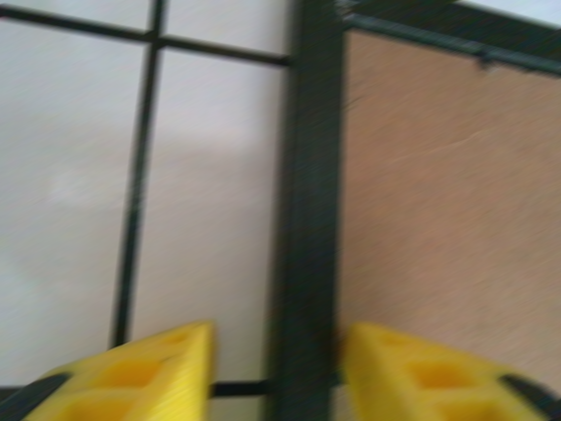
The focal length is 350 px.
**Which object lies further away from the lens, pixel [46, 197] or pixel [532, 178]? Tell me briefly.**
Pixel [532, 178], by depth.

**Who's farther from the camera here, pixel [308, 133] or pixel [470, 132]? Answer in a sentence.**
Pixel [470, 132] is the more distant one.

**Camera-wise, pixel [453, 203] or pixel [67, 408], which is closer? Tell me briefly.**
Pixel [67, 408], I think.

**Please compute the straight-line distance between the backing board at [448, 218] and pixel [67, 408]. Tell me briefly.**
Somewhere around 11.4 centimeters.

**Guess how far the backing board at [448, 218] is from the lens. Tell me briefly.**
Around 11.6 centimeters.

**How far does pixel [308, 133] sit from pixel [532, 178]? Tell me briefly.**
About 9.0 centimeters.

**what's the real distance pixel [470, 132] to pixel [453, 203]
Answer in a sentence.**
That's roughly 2.8 centimeters.

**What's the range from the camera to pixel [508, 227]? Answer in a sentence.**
The camera is 12.1 centimeters from pixel [508, 227].

